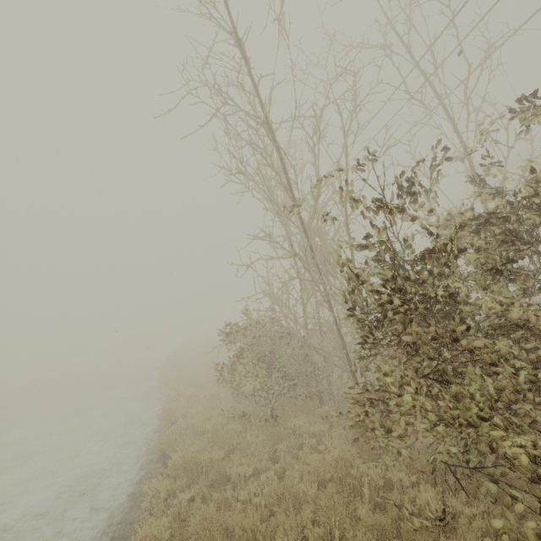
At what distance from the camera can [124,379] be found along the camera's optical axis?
72.0 feet

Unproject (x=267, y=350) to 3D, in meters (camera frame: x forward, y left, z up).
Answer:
(8.51, 0.09, -2.51)

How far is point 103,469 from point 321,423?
677 centimetres

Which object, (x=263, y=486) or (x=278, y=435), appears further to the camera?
(x=278, y=435)

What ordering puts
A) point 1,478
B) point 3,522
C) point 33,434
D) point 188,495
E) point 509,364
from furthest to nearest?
point 33,434, point 1,478, point 3,522, point 188,495, point 509,364

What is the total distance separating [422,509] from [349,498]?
1.27 metres

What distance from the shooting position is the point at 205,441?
23.5 feet

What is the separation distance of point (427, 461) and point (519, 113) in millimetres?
6004

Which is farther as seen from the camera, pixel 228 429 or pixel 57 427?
pixel 57 427

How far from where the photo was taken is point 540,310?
346cm

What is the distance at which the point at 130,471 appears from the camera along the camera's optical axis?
7.73m

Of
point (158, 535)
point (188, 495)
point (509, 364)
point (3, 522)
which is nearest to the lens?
point (509, 364)

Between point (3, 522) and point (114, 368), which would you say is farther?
point (114, 368)

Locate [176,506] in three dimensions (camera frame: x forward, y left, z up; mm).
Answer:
(5422, 1889, -4736)

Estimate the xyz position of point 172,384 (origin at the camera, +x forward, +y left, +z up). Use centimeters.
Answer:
(1513, 551, -636)

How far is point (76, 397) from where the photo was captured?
18.7m

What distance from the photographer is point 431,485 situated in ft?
16.7

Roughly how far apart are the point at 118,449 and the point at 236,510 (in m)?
6.99

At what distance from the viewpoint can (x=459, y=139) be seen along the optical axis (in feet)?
26.7

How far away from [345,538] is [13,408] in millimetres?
24318

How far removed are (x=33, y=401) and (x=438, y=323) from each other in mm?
26492

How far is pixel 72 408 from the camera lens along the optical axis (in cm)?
1628

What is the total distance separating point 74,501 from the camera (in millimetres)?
6922
